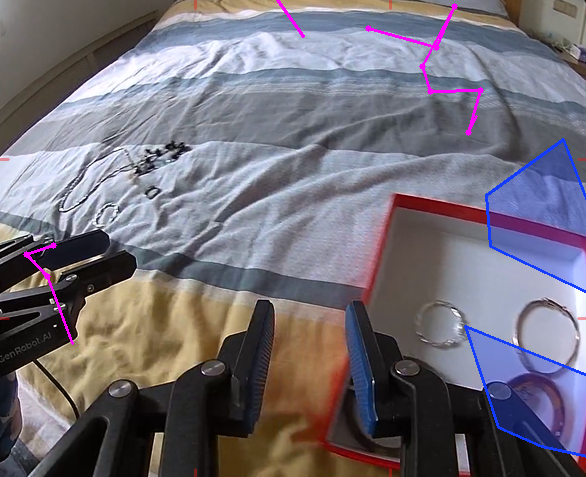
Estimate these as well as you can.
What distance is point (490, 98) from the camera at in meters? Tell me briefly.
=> The z-distance from the camera to point (490, 98) is 0.389 m.
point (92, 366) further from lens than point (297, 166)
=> No.
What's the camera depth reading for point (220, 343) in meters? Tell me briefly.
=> The range from the camera to point (220, 343) is 0.228 m.
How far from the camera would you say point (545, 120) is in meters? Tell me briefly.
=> The z-distance from the camera to point (545, 120) is 0.352 m.
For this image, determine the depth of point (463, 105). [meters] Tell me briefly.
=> The z-distance from the camera to point (463, 105) is 0.389 m.
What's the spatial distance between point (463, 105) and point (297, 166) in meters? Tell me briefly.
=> The vector from point (463, 105) to point (297, 166) has a length of 0.284 m.
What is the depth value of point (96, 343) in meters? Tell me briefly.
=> In camera coordinates, point (96, 343) has a depth of 0.234 m.
